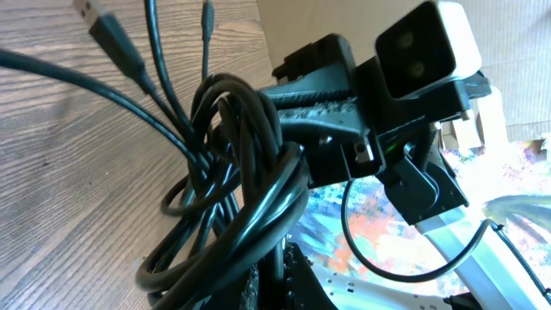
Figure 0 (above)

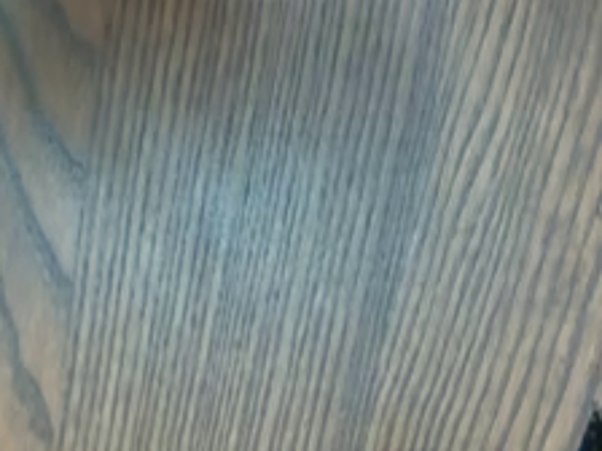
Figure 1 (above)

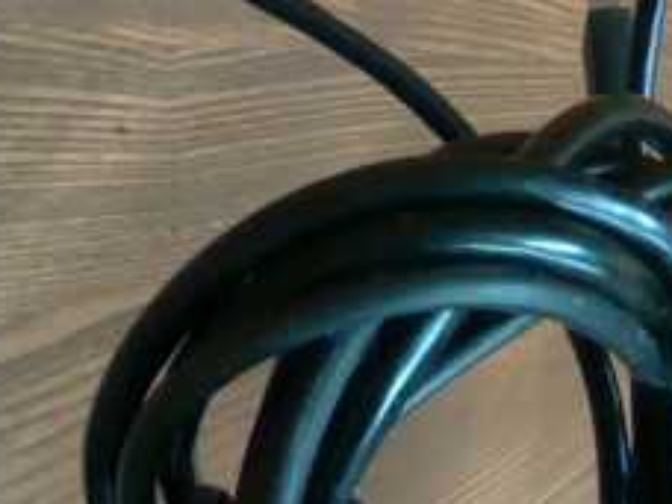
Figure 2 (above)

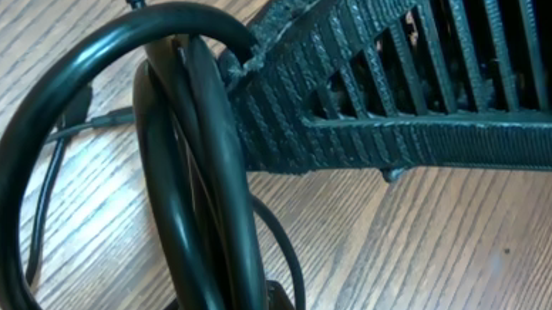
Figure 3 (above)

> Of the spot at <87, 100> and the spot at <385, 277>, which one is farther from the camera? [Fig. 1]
spot at <385, 277>
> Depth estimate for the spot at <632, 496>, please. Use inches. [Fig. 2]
5.3
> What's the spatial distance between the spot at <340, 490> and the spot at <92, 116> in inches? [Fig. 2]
9.9
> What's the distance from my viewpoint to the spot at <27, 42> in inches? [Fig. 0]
10.2
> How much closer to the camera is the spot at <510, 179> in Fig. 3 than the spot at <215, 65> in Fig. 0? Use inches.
8.3
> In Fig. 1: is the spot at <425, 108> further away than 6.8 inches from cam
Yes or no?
Yes.
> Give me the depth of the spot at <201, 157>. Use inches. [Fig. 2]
14.3
